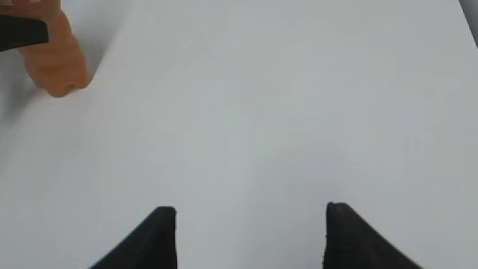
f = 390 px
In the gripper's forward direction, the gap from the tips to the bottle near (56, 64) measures 32.9 cm.
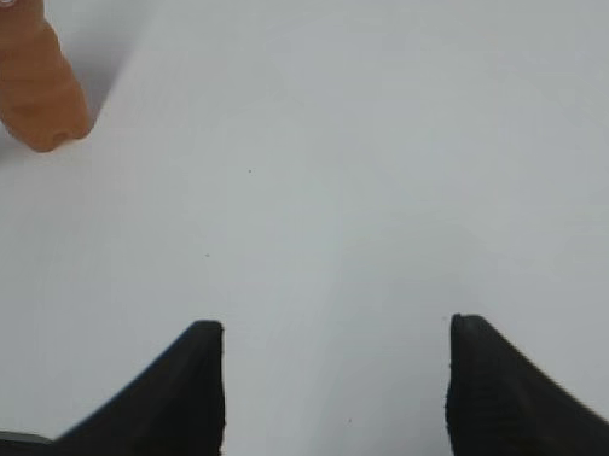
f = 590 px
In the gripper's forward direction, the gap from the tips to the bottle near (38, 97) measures 32.7 cm.
